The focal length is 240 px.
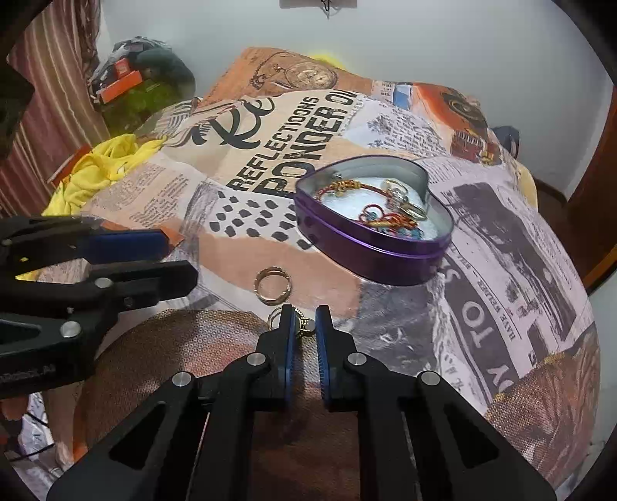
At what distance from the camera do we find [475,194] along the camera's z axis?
0.177m

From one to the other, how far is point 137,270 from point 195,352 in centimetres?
5.2

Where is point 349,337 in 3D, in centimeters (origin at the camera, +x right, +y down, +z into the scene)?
(2.0, 3.4, 9.3)

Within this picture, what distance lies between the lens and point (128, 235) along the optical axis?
0.355 ft

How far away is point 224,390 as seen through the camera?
61mm

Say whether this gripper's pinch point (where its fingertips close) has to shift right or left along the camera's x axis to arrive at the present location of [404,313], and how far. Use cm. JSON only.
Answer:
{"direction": "right", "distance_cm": 5.5}

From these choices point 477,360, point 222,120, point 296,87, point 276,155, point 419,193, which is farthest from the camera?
point 296,87

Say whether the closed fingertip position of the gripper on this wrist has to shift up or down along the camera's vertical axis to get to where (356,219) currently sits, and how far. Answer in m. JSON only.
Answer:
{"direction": "up", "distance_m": 0.057}

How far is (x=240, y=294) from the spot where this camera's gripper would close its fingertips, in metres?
0.039

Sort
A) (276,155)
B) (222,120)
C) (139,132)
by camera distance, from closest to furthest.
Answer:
(276,155), (222,120), (139,132)

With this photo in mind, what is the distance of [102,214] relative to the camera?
0.144 m

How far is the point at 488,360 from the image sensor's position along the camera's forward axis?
88mm

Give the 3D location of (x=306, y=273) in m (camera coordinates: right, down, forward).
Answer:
(0.004, 0.011, 0.141)

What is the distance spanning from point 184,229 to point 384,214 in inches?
5.24

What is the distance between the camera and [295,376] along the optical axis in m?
0.103

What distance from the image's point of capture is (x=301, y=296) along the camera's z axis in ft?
0.434

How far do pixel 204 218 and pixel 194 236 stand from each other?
0.023 meters

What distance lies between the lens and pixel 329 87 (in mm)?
454

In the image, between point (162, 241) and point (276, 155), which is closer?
point (162, 241)

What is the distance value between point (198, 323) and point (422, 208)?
0.158 m

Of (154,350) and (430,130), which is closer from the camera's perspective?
(154,350)

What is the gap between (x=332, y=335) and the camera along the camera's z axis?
9.4 cm

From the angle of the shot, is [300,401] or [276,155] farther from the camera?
[276,155]

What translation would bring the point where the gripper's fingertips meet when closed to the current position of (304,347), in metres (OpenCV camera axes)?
(0.001, 0.010, -0.015)

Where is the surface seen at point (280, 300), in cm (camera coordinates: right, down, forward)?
(-1.1, 2.5, 13.1)

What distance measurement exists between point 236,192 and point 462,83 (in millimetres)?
1460

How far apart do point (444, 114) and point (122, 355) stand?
68.7cm
